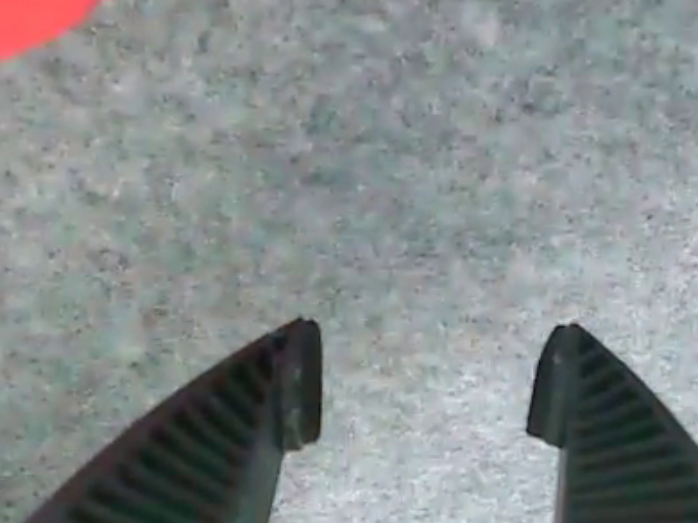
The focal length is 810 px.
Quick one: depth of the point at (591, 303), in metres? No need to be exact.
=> 0.22 metres
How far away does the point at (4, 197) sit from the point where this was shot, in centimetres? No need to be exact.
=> 21 centimetres
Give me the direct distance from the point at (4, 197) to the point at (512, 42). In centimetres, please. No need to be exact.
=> 13 centimetres
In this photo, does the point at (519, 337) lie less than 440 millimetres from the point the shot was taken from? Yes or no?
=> yes
